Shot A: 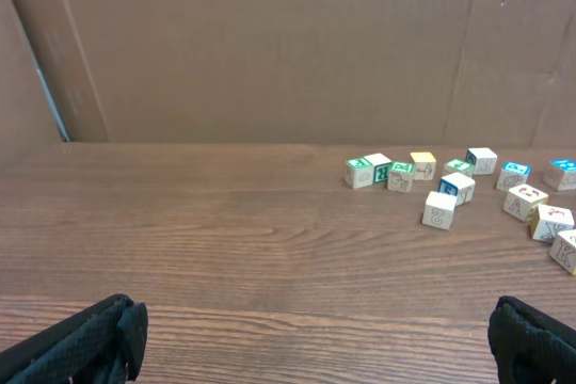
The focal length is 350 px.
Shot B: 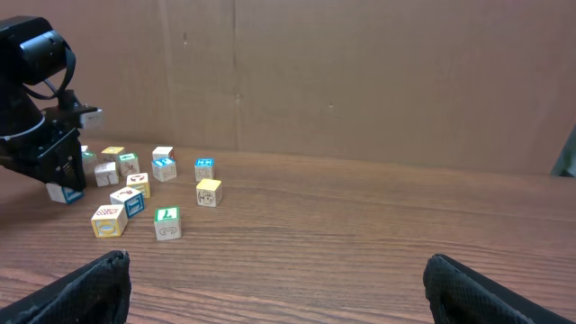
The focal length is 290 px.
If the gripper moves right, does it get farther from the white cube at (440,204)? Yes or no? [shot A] no
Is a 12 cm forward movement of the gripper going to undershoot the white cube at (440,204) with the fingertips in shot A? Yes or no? yes
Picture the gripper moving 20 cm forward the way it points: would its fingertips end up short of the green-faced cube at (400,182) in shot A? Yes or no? yes
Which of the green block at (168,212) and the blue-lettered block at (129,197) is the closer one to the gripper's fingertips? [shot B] the green block
